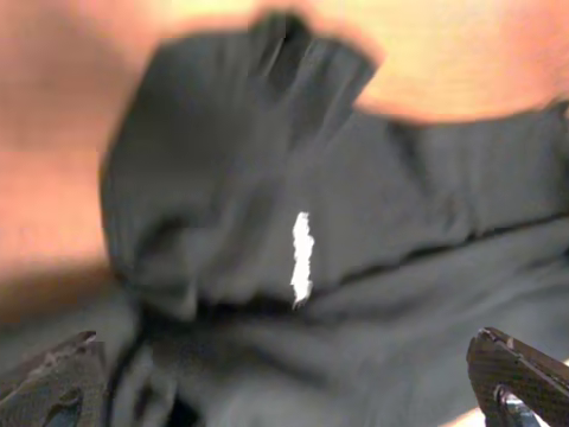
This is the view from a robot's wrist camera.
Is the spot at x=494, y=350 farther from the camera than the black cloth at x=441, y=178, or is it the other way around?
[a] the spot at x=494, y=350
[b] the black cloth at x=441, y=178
b

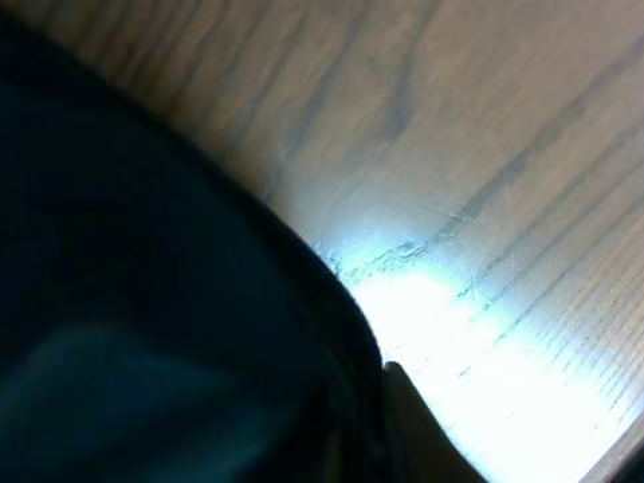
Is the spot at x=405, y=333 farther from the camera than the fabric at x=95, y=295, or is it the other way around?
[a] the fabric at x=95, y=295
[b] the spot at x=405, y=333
b

